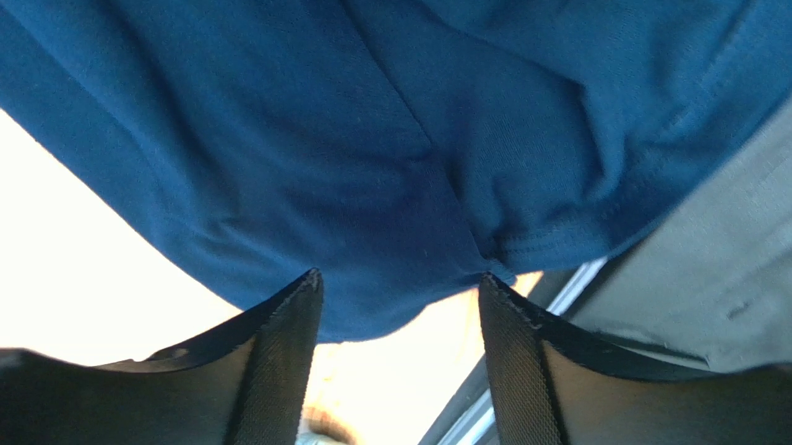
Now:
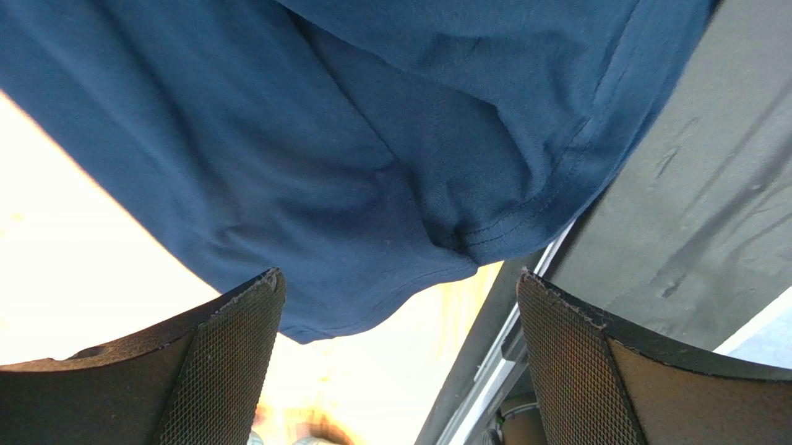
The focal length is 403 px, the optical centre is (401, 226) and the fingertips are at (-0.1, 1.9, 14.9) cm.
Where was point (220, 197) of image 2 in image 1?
[214, 184]
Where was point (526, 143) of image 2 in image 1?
[606, 134]
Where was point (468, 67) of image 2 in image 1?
[553, 29]
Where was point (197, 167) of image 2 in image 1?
[184, 147]
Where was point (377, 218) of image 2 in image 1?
[405, 216]
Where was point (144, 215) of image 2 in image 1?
[118, 200]
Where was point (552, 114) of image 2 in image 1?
[642, 99]
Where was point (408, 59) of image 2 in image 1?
[470, 14]
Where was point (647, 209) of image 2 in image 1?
[732, 219]
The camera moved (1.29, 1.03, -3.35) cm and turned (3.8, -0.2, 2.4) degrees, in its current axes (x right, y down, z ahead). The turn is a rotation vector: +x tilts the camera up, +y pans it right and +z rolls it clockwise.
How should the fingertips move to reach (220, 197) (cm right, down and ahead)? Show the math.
Match in image 1: (214, 184)
Lens distortion: small
Corrected for the turn = (214, 184) rotated by (-3.8, 0.2, -2.4) degrees = (215, 219)
Disparity in y = 219 − 197 = 22 px
Pixels from centre = 219 − 226 = -7 px
Depth = (focal length × move down − pixels from centre × move ahead) / disparity = (403 × 1.03 − (-7) × (-3.35)) / 22 = (415.09 − 23.45) / 22 = 391.64 / 22 = 17.8 cm
Right of the camera = (x − centre x) × depth / focal length = (220 − 401) × 17.8 / 403 = -8.0 cm
Down from the camera = (y − centre y) × depth / focal length = (197 − 226) × 17.8 / 403 = -1.3 cm
Offset = (right, down, depth) − fingertips = (-8.0, -1.3, 17.8) − (-0.1, 1.9, 14.9) = (-7.9, -3.2, 2.9) cm
Would closing now pinch that exact spot? no
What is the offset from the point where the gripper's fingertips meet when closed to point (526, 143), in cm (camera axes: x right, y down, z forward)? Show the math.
Match in image 1: (606, 134)
Lens distortion: small
Corrected for the turn = (606, 134) rotated by (-3.8, 0.2, -2.4) degrees = (602, 153)
Disparity in x = 602 − 526 = 76 px
Pixels from centre = 602 − 401 = 201 px
Depth = (focal length × move right − pixels from centre × move ahead) / disparity = (403 × 1.29 − 201 × (-3.35)) / 76 = (519.87 − (-673.35)) / 76 = 1193.22 / 76 = 15.7 cm
Right of the camera = (x − centre x) × depth / focal length = (526 − 401) × 15.7 / 403 = 4.9 cm
Down from the camera = (y − centre y) × depth / focal length = (143 − 226) × 15.7 / 403 = -3.2 cm
Offset = (right, down, depth) − fingertips = (4.9, -3.2, 15.7) − (-0.1, 1.9, 14.9) = (5.0, -5.1, 0.8) cm
Would closing now pinch that exact spot? no
